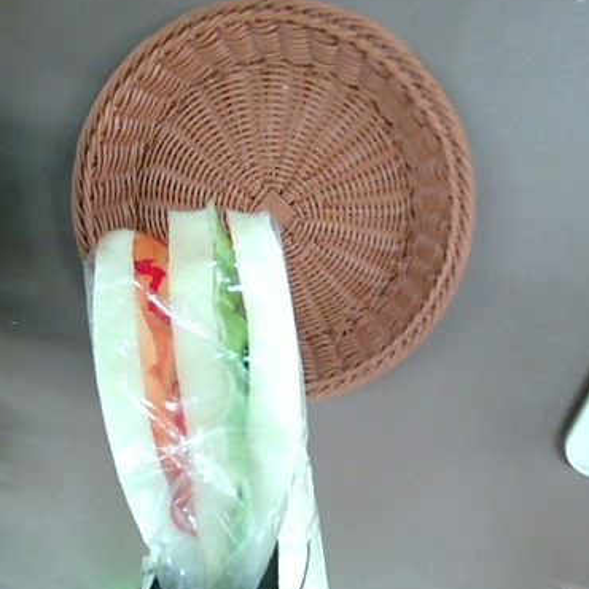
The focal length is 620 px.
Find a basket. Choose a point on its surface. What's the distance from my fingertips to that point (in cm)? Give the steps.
Where the fingertips would meet: pixel (225, 564), depth: about 16.3 cm
Basket: pixel (279, 104), depth: about 45.3 cm
Ahead = object depth - fingertip depth = 45.3 - 16.3 = 29.0 cm
Right of the fingertips: about 1.8 cm
Down from the fingertips: about -24.5 cm
Distance = sqrt(ahead^2 + right^2 + down^2) = sqrt(29.0^2 + 1.8^2 + (-24.5)^2) = 38.0 cm
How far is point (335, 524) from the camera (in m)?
0.628
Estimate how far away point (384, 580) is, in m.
0.654
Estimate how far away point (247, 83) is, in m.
0.449
